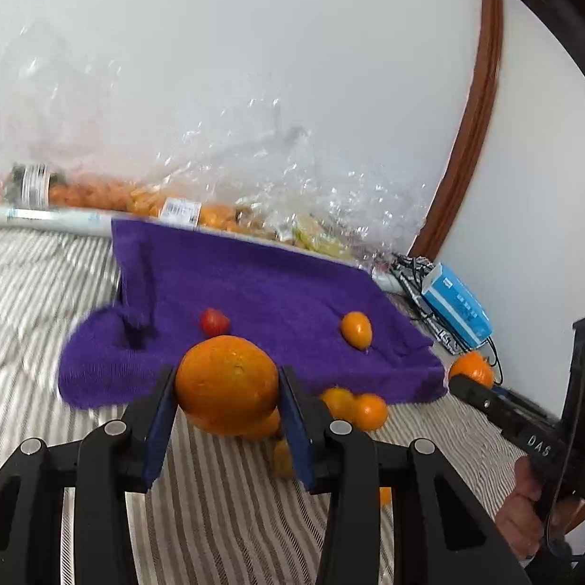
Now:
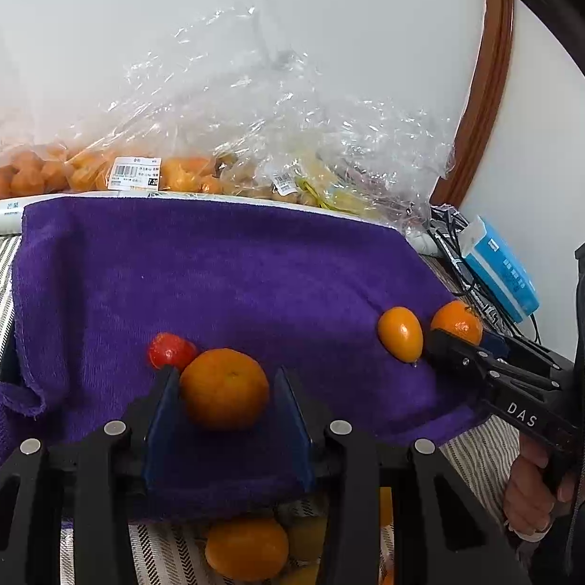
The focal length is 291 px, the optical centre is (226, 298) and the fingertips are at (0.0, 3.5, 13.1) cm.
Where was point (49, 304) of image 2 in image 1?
[139, 274]
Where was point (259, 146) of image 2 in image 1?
[268, 203]
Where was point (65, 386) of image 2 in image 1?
[148, 320]
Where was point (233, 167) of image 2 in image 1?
[249, 216]
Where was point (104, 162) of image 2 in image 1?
[158, 199]
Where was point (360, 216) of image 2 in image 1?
[338, 258]
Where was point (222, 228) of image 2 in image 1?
[239, 256]
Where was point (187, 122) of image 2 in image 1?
[219, 179]
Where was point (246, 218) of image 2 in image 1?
[256, 252]
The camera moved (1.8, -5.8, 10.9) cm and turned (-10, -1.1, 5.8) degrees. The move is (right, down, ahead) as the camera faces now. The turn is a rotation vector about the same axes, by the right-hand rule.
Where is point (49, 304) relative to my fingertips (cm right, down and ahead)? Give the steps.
In image 1: (139, 274)
Lens distortion: too large to triangulate
Depth ≈ 13.5 cm
Right of the camera ≈ -9.4 cm
Down from the camera ≈ 0.3 cm
Offset = (right, down, depth) - fingertips = (-9.4, 0.3, 13.5) - (0.0, 3.5, 13.1) = (-9.4, -3.2, 0.4) cm
If I closed now, would that point be between the fingertips? no
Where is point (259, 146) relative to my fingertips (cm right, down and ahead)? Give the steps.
In image 1: (268, 203)
Lens distortion: too large to triangulate
Depth ≈ 29.3 cm
Right of the camera ≈ 3.7 cm
Down from the camera ≈ -17.1 cm
Offset = (right, down, depth) - fingertips = (3.7, -17.1, 29.3) - (0.0, 3.5, 13.1) = (3.7, -20.6, 16.2) cm
If I closed now, would that point be between the fingertips? no
